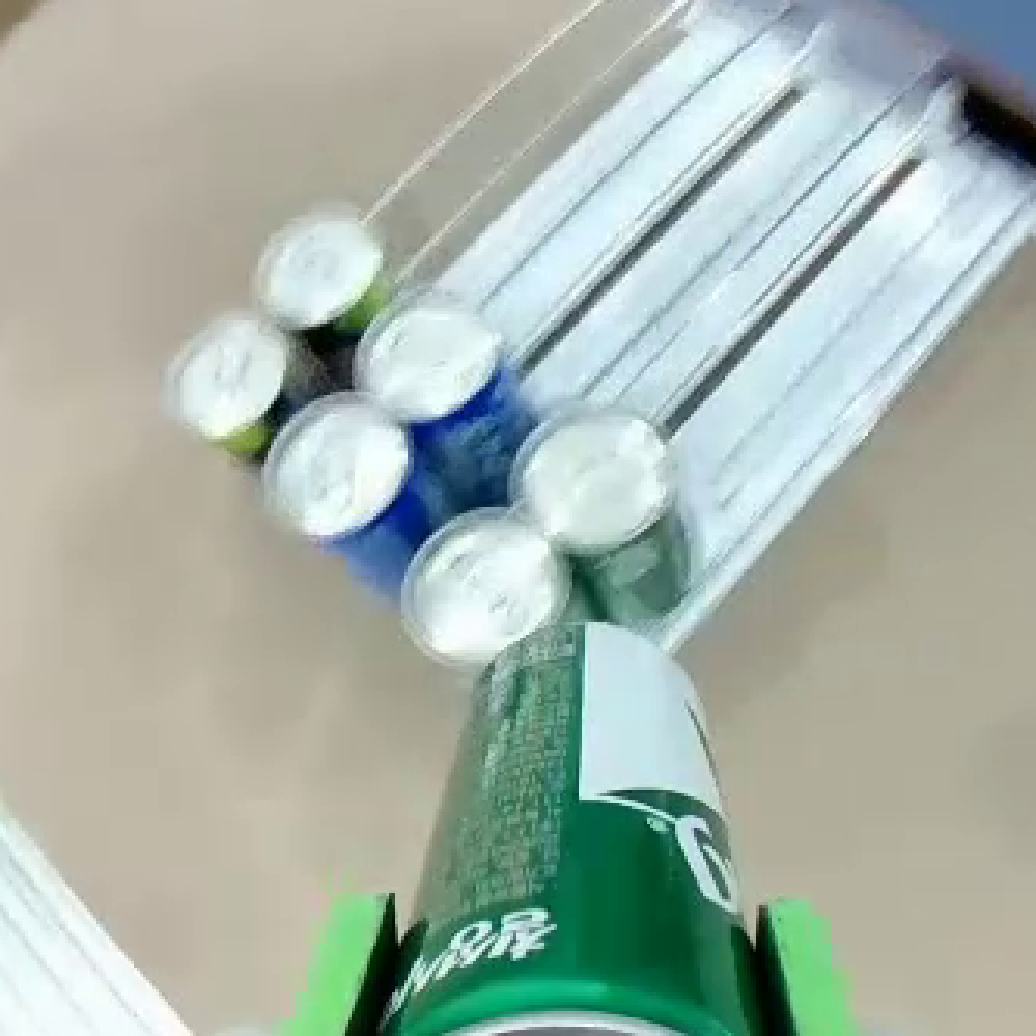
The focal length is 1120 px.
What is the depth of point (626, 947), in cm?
11.3
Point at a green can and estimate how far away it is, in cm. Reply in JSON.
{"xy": [595, 471], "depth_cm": 36.7}
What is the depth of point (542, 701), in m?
0.173
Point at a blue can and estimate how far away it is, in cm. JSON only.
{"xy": [437, 368], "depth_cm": 38.4}
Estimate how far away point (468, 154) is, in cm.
57.0
